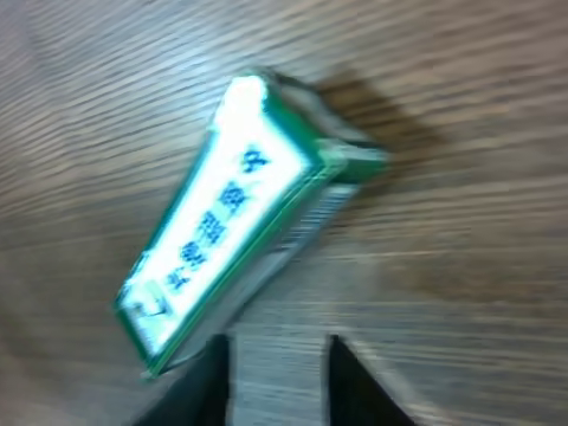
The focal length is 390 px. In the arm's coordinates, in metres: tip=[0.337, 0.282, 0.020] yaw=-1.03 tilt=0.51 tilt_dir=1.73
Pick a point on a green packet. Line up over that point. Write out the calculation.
Green packet: at (285, 163)
Going straight down, the gripper lands at: (322, 301)
Offset right in the picture ≈ 0.004 m
Offset up in the picture ≈ 0.047 m
Picture right, in the arm's axes = (cos(yaw), sin(yaw)) = (cos(-1.03), sin(-1.03)) = (0.515, -0.857)
Picture up, in the arm's axes = (-sin(yaw), cos(yaw)) = (0.857, 0.515)
Move = offset right * picture right + offset up * picture up = 0.004 * (0.515, -0.857) + 0.047 * (0.857, 0.515) = (0.042, 0.021) m
Target = tip + move = (0.337, 0.282) + (0.042, 0.021) = (0.379, 0.303) m
Length of the move = sqrt(0.042^2 + 0.021^2) = 0.047 m
Lined up before moving (within 0.02 m)? 0.047 >= 0.02, so no
